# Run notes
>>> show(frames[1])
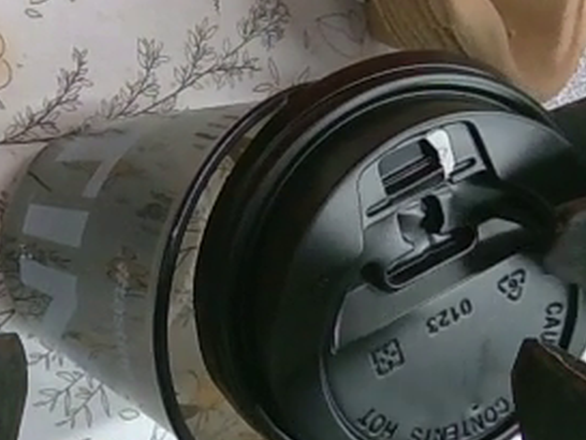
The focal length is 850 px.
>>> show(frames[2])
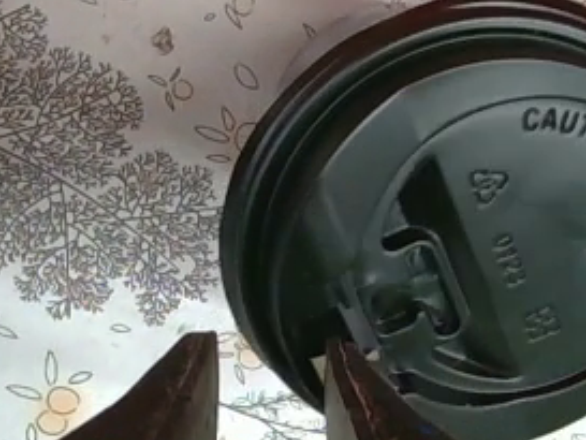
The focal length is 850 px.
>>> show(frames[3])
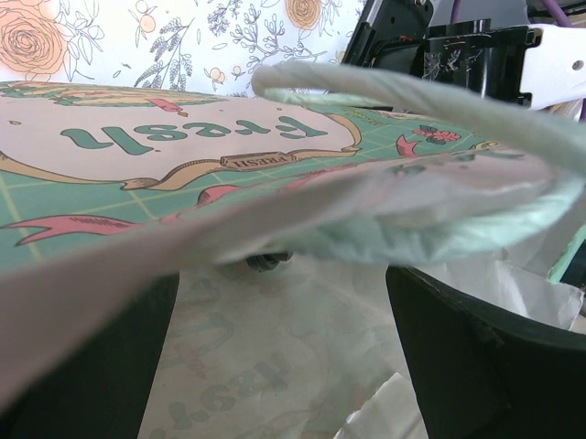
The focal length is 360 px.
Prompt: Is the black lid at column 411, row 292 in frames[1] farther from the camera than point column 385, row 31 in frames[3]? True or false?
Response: False

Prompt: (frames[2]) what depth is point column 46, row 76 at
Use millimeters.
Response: Approximately 224mm

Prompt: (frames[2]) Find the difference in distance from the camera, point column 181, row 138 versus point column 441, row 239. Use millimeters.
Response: Approximately 83mm

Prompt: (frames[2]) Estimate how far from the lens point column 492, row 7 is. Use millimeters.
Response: Approximately 148mm

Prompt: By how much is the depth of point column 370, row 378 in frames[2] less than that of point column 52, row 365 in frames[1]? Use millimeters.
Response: 119mm

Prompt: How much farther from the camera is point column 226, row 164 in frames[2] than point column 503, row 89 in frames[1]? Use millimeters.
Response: 79mm

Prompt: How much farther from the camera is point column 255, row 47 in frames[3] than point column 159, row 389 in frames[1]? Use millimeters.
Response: 152mm

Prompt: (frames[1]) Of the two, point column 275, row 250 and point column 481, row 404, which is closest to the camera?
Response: Point column 275, row 250

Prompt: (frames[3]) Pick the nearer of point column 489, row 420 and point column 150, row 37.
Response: Point column 489, row 420

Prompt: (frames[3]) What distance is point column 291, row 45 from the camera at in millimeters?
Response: Approximately 326mm

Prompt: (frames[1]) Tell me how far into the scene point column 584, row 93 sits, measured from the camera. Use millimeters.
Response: Approximately 448mm

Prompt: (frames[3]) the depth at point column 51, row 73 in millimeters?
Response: Approximately 233mm

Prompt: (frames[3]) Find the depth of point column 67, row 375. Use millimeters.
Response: Approximately 74mm

